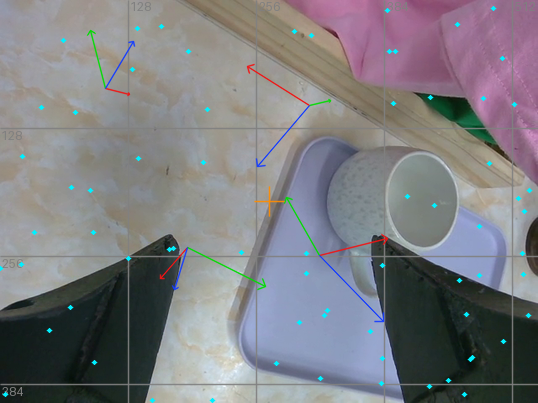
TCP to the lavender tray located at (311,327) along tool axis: 2.7 centimetres.
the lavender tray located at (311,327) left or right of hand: Right.
